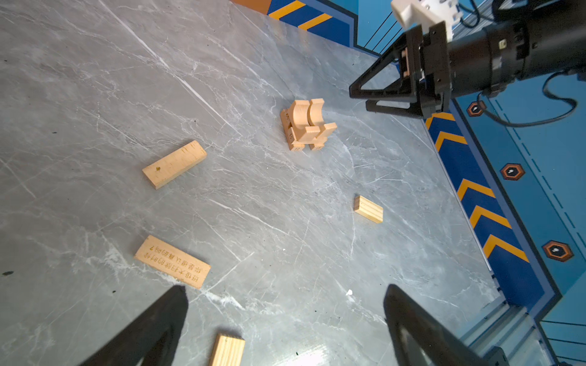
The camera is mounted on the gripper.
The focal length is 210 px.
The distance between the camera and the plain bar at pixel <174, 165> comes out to 26cm.
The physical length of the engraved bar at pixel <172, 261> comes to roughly 7cm.
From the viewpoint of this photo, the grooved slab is 22cm away.
